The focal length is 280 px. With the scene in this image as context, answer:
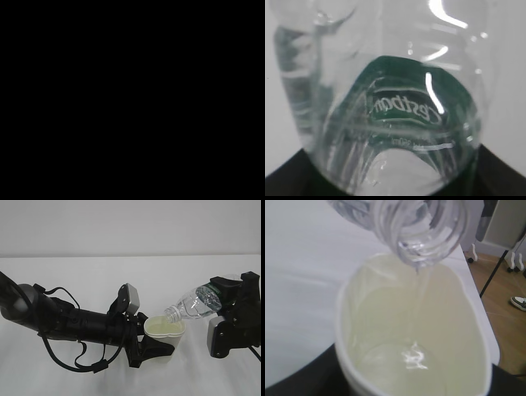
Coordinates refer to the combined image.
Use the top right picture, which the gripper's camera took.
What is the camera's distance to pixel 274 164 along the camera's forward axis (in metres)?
0.32

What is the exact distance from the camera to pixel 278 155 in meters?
0.33

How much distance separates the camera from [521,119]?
1.046ft

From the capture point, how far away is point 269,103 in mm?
291

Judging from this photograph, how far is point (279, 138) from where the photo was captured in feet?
1.07

